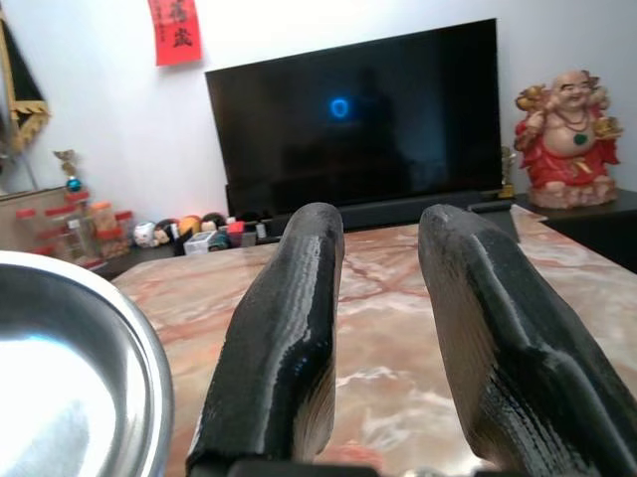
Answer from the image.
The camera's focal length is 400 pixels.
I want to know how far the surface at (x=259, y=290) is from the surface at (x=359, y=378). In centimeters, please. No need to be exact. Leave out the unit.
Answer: 33
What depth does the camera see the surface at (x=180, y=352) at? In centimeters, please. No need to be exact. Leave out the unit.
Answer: 48
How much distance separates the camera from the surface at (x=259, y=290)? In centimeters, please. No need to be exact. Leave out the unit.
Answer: 7
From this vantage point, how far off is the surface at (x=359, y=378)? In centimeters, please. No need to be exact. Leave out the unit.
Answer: 37
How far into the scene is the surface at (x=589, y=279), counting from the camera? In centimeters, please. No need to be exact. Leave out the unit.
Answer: 49
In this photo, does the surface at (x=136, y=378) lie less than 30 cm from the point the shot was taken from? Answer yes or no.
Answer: yes
